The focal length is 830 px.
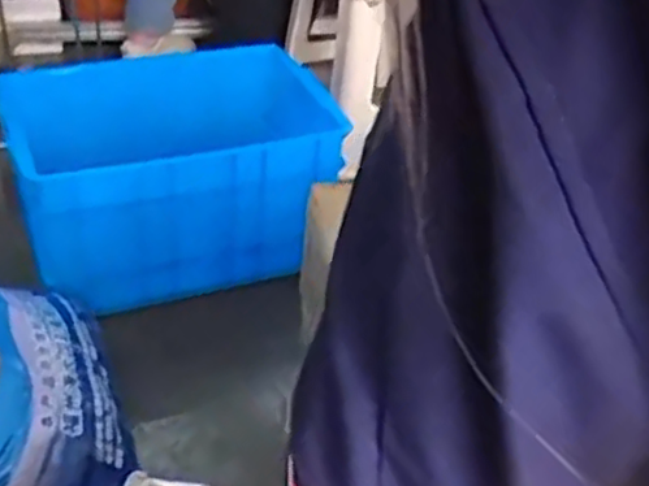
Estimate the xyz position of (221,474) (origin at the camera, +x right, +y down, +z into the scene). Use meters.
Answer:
(-0.144, 0.325, 1.159)

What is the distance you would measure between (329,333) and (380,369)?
0.025 metres

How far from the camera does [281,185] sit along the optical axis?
4.587 ft

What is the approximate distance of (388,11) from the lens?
1606 mm

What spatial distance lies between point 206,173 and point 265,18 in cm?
59.9

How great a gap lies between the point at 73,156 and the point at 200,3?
104.9 cm

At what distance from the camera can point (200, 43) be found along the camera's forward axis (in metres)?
2.217

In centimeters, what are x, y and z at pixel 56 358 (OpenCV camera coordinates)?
(-31.7, 13.6, 97.4)

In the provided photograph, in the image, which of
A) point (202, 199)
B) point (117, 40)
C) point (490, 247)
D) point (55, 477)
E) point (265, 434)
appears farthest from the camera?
point (117, 40)

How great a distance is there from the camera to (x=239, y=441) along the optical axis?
1202 mm

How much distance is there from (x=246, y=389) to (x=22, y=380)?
0.424 m

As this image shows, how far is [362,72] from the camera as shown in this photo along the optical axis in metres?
1.642

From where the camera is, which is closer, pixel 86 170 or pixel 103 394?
pixel 103 394

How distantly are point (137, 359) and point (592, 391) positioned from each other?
45.43 inches

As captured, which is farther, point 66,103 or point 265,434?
point 66,103

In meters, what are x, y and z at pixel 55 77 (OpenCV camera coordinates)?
(-0.477, -0.294, 1.458)

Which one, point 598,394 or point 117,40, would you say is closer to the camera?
point 598,394

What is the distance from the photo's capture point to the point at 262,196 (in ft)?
4.553

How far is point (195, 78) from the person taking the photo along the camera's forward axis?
1520 millimetres

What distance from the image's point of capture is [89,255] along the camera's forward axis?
1.262 metres

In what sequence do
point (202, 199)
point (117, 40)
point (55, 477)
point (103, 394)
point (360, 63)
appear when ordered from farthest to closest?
1. point (117, 40)
2. point (360, 63)
3. point (202, 199)
4. point (103, 394)
5. point (55, 477)

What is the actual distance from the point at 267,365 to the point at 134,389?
0.679ft

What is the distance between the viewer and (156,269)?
1340 millimetres
